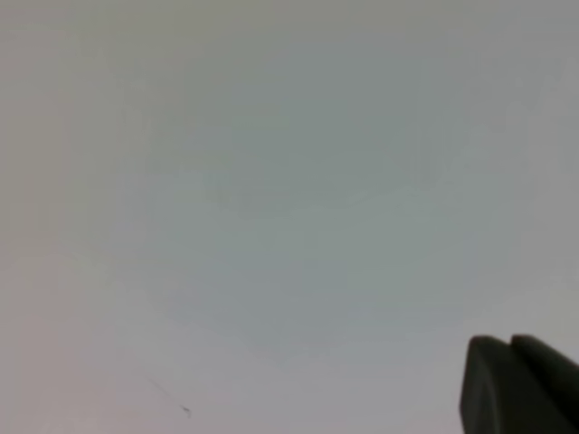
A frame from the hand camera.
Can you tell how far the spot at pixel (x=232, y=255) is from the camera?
Roughly 45.8 cm.
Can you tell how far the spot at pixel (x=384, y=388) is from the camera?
Roughly 47.2 cm.
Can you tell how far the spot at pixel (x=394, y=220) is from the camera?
Roughly 44.5 cm.
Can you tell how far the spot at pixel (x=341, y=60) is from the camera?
Roughly 42.3 cm.
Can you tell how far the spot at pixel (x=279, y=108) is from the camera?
Roughly 43.2 cm.
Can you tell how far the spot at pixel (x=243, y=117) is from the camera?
Roughly 43.5 cm.
